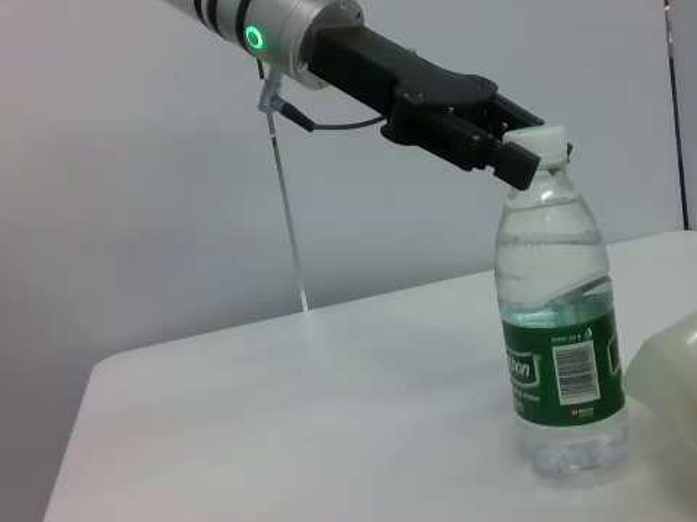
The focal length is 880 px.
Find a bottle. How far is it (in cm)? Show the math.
Pixel: (551, 255)
Opposite edges: (531, 128), (582, 480)
Size in pixels = sqrt((582 - 531)^2 + (480 - 128)^2) = 356 px
True size ≈ 18.6 cm
Depth = focal length * true size / size in pixels = 880 * 18.6 / 356 = 46.0 cm
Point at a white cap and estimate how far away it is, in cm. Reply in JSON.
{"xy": [544, 142], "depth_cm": 44.4}
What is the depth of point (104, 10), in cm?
77.2
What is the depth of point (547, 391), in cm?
45.5
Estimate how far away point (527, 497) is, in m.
0.459
